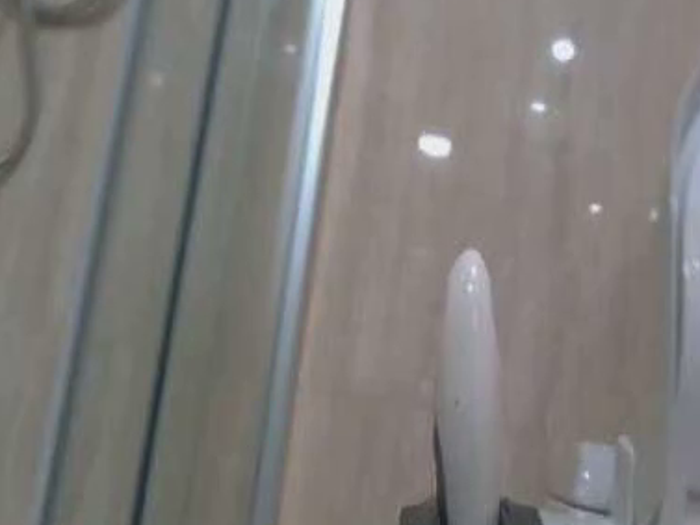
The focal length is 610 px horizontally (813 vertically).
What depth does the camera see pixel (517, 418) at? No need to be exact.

I'd estimate 84cm.

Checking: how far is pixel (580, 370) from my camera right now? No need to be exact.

That's 86cm.

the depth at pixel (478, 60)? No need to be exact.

That's 97cm.

